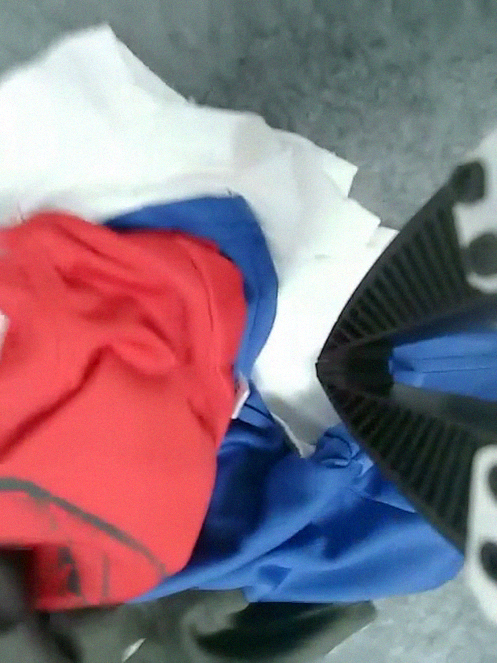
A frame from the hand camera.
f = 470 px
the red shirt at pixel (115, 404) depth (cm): 14
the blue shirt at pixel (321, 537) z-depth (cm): 19
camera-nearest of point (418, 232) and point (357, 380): point (418, 232)
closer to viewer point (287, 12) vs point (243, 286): point (243, 286)
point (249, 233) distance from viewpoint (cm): 17
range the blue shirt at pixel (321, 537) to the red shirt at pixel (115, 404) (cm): 11
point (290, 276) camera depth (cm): 19
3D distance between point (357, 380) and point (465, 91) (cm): 16
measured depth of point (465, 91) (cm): 20
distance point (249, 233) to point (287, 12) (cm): 11
